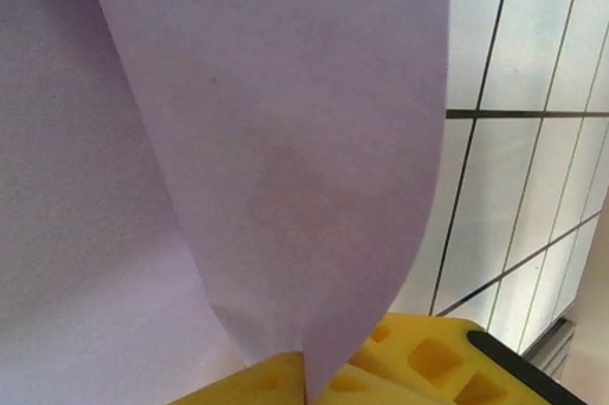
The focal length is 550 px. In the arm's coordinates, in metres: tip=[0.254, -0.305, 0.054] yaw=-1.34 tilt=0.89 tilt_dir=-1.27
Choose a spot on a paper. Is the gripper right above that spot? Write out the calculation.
Paper: pixel (28, 300)
Going straight down, the gripper lands at: (141, 288)
Offset right in the image ≈ -0.023 m
Offset up in the image ≈ 0.010 m (measured in the arm's xy plane; from this camera angle, the point appears below the landing spot)
Image right, in the arm's axes = (cos(yaw), sin(yaw)) = (cos(-1.34), sin(-1.34)) = (0.229, -0.973)
Image up, in the arm's axes = (-sin(yaw), cos(yaw)) = (0.973, 0.229)
Move = offset right × image right + offset up × image up = -0.023 × (0.229, -0.973) + 0.010 × (0.973, 0.229) = (0.004, 0.025) m
New position = tip + move = (0.254, -0.305) + (0.004, 0.025) = (0.258, -0.280) m
Distance to move = √(0.004² + 0.025²) = 0.025 m
Lined up (within 0.02 m)? 0.025 ≥ 0.02, so no
